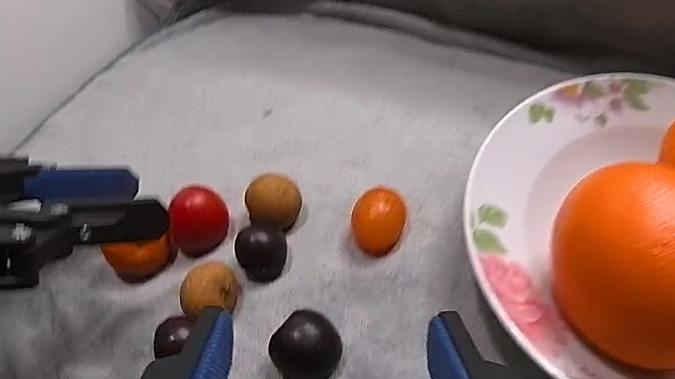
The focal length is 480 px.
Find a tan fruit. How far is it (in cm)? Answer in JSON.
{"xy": [208, 285], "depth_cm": 19.1}
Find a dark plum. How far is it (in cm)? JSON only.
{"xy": [307, 347], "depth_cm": 16.3}
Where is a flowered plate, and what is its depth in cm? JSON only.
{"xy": [581, 125], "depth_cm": 20.1}
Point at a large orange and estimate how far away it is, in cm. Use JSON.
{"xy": [649, 253], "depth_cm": 10.7}
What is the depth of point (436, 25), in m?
0.32
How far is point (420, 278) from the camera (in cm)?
19.1
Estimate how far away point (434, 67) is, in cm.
29.2
